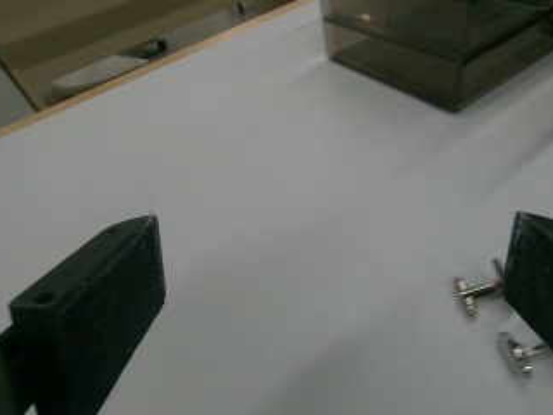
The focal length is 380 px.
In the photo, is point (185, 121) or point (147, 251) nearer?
point (147, 251)

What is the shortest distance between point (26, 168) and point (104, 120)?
7.2cm

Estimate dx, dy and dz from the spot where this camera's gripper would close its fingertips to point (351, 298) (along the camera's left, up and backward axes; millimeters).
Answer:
(-19, -33, -52)

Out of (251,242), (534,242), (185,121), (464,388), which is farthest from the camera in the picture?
(185,121)

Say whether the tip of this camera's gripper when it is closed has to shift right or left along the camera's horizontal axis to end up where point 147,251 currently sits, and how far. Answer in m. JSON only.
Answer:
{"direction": "left", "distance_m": 0.044}

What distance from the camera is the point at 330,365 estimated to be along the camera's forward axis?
0.484ft

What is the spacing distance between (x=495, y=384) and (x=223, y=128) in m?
0.227

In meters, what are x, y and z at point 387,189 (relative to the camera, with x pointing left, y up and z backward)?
(-0.062, 0.010, -0.204)

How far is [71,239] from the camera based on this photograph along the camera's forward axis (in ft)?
0.769

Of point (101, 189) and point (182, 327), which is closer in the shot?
point (182, 327)

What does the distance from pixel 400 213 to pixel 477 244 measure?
0.129 ft

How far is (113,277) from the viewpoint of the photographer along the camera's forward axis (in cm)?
7.4

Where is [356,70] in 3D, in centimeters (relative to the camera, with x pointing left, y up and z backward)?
(-6.4, 11.0, -29.6)

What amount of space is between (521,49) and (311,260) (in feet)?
0.666

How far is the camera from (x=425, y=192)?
0.196 metres

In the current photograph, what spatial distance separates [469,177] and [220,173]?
0.148m

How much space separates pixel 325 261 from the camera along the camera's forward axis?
181 millimetres

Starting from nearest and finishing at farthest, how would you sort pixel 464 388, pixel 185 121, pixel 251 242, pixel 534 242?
1. pixel 534 242
2. pixel 464 388
3. pixel 251 242
4. pixel 185 121

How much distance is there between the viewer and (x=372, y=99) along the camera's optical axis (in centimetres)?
26.5

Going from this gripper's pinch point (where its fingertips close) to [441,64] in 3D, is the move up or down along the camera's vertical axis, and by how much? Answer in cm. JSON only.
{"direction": "up", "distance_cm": 9.5}

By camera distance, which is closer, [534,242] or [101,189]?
[534,242]

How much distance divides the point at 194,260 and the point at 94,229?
0.079 meters

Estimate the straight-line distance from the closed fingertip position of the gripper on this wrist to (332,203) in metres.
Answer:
0.095

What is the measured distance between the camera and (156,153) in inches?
10.97

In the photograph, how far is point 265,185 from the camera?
227 millimetres

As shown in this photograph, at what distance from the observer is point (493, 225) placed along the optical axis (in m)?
0.174

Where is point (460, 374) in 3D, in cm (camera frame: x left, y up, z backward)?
(-6.8, -6.2, -13.5)
